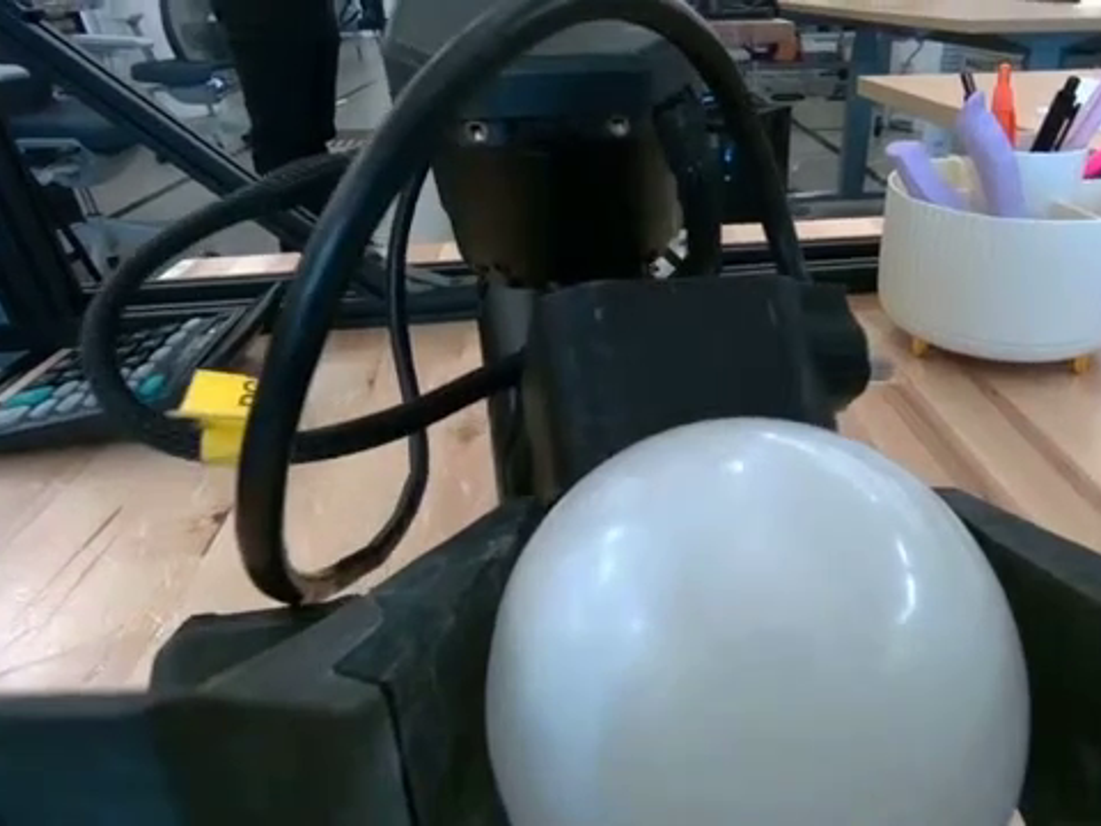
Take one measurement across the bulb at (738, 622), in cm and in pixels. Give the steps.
True size ≈ 5.3 cm
Edges: (498, 622), (1012, 622)
Size in pixels = 1012 - 498 = 514 px
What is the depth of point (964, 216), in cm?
38.4
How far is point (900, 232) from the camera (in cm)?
42.6
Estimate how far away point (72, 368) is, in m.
0.438
